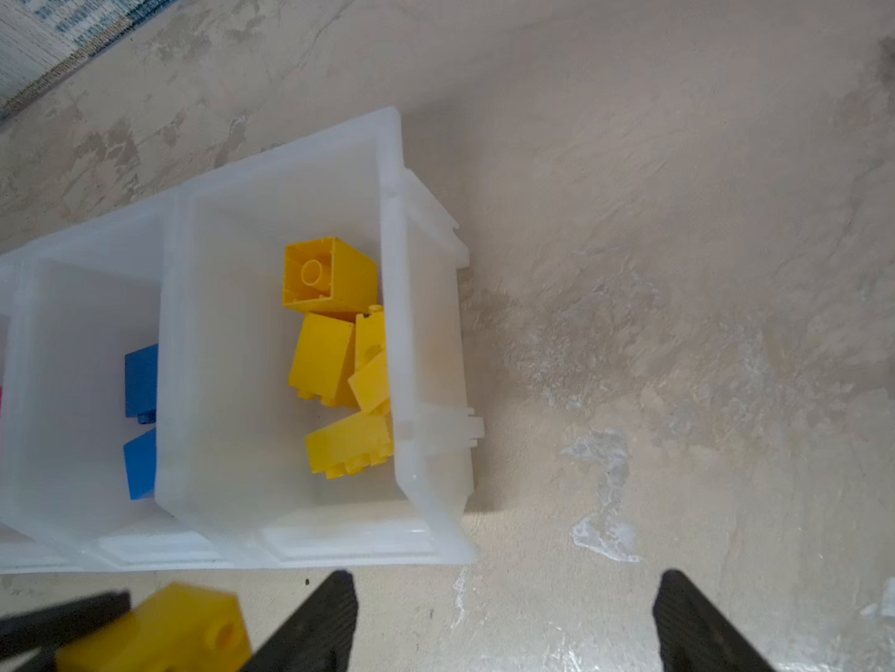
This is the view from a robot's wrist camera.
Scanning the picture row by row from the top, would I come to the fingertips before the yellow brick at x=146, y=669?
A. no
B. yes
B. yes
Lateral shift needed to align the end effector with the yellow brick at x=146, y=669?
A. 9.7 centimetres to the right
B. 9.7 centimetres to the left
B. 9.7 centimetres to the left
